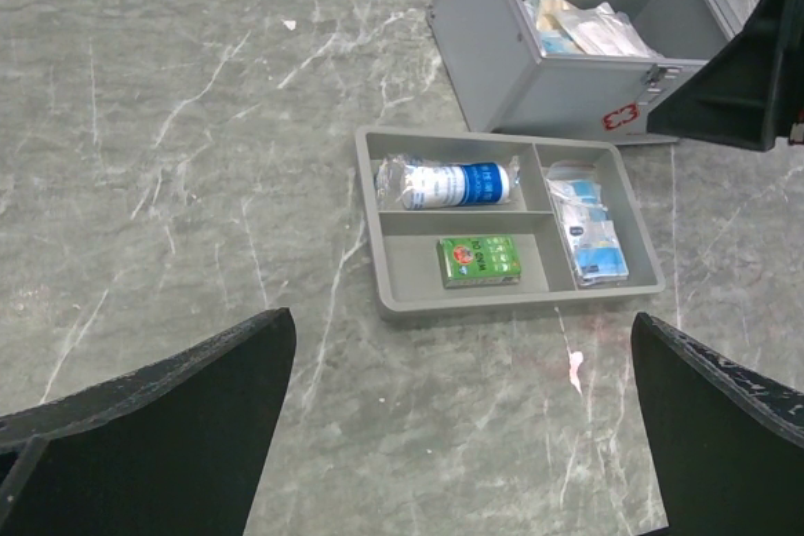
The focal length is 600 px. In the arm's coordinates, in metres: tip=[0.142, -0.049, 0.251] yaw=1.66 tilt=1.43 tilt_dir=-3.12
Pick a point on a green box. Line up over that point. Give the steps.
Green box: pixel (476, 258)
Going straight down, the gripper lands at: (299, 476)
Error right in the image ≈ 0.097 m
Error up in the image ≈ 0.155 m
Image right, in the arm's axes = (cos(yaw), sin(yaw)) = (cos(1.66), sin(1.66)) = (-0.089, 0.996)
Image up, in the arm's axes = (-sin(yaw), cos(yaw)) = (-0.996, -0.089)
Move = error right · image right + error up · image up = 0.097 · (-0.089, 0.996) + 0.155 · (-0.996, -0.089) = (-0.163, 0.083) m
Goal = tip + move = (0.142, -0.049) + (-0.163, 0.083) = (-0.021, 0.034) m
Distance to move = √((-0.163)² + 0.083²) = 0.183 m
Already lined up (within 0.02 m)? 0.183 ≥ 0.02, so no
